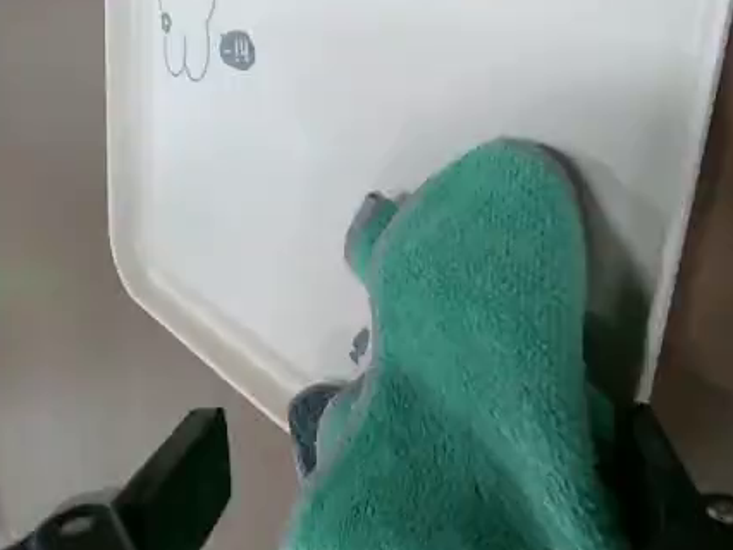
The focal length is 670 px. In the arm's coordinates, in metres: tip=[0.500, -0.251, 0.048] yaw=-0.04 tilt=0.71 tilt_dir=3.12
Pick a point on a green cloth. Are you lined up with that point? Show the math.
Green cloth: pixel (455, 475)
Going straight down, the gripper lands at: (433, 406)
Offset right in the picture ≈ 0.009 m
Offset up in the picture ≈ -0.014 m
Picture right, in the arm's axes = (cos(yaw), sin(yaw)) = (cos(-0.04), sin(-0.04)) = (0.999, -0.040)
Picture up, in the arm's axes = (-sin(yaw), cos(yaw)) = (0.040, 0.999)
Move = offset right × picture right + offset up × picture up = 0.009 × (0.999, -0.040) + (-0.014) × (0.040, 0.999) = (0.008, -0.014) m
New position = tip + move = (0.500, -0.251) + (0.008, -0.014) = (0.508, -0.265) m
Length of the move = √(0.008² + (-0.014)²) = 0.016 m
Lined up (within 0.02 m)? 0.016 < 0.02, so yes
